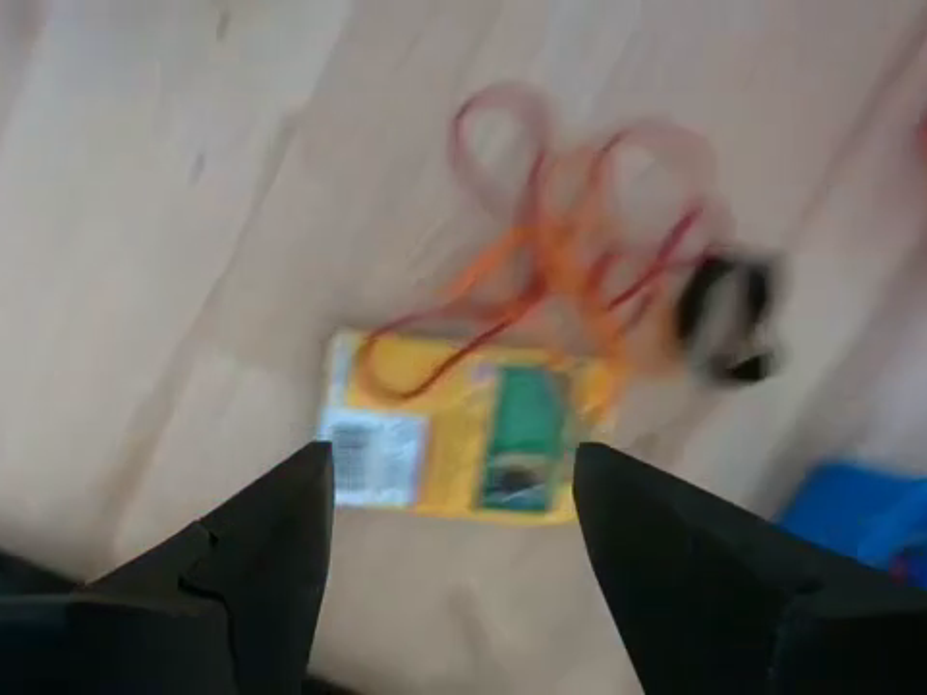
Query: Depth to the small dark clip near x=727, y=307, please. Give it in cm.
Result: Looks like 24.5cm.
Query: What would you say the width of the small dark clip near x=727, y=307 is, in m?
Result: Approximately 0.039m.
